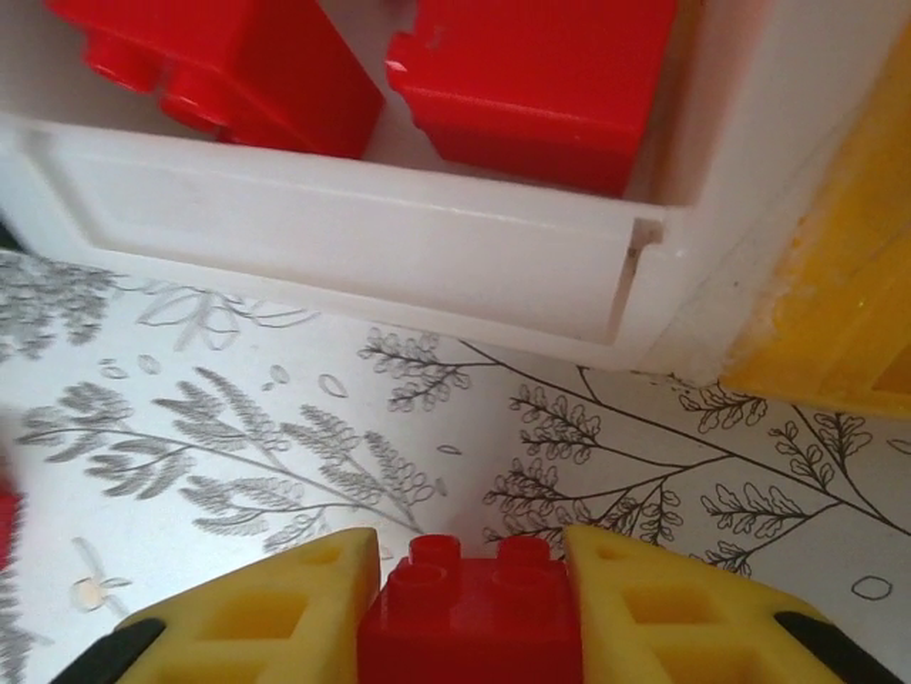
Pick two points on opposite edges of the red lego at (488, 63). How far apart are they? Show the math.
Actual size ≈ 4.1 cm
Opposite edges: (392, 43), (651, 99)
Apparent size = √((651 − 392)² + (99 − 43)²) = 265 px
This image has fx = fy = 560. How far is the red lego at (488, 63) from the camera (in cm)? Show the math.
Distance from the camera = focal length × actual size ÷ apparent size = 560 × 4.1 ÷ 265 = 8.7 cm
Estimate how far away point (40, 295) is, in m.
0.140
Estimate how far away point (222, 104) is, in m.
0.083
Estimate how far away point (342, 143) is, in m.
0.110
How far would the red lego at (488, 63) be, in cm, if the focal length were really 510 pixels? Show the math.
Distance from the camera = focal length × actual size ÷ apparent size = 510 × 4.1 ÷ 265 = 7.9 cm
